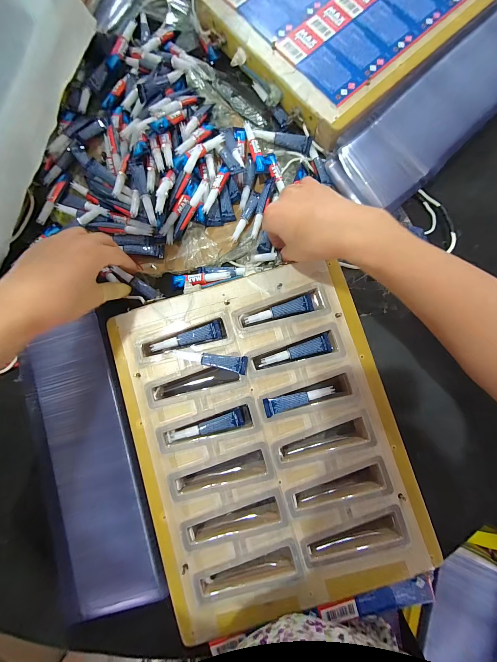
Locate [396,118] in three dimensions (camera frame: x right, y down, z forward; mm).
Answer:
(185, -266, 317)

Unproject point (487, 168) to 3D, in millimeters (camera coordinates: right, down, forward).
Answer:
(324, -220, 344)

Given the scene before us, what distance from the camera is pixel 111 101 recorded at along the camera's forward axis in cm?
34.8

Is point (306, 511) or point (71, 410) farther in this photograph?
point (71, 410)

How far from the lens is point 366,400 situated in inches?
10.89

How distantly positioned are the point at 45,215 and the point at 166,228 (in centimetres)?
16.7

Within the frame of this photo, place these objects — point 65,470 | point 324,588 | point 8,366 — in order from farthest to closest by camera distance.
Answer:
1. point 8,366
2. point 65,470
3. point 324,588

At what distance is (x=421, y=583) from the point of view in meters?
0.260

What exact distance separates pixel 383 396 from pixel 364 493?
10.4 centimetres

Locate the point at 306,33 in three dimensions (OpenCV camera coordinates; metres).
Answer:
(0.075, -0.385, 0.329)

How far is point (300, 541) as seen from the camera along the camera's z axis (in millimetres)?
263

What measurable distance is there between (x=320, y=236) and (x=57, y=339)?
12.10 inches

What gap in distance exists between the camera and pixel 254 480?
269mm

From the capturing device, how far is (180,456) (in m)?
0.272

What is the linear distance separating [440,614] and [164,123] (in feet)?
3.119

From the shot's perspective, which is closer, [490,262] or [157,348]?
[157,348]

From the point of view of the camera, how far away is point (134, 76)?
0.355 metres

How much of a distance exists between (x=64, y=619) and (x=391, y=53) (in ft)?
2.505

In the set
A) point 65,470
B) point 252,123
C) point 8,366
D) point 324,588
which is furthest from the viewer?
point 252,123

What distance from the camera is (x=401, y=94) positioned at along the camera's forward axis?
1.053 ft

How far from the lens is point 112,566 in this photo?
288 mm

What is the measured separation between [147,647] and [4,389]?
35.1 centimetres

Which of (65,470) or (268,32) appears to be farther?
(268,32)
